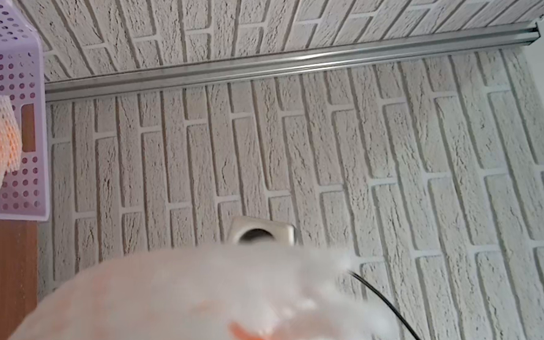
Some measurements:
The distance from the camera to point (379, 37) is 33 inches.
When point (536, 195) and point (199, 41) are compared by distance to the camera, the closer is point (199, 41).
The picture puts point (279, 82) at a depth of 32 inches.
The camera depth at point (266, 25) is 28 inches.
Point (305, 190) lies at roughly 31 inches from the camera.
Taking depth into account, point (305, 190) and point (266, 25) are 11 inches apart.
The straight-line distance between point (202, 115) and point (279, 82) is 6 inches.
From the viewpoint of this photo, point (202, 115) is 31 inches away.
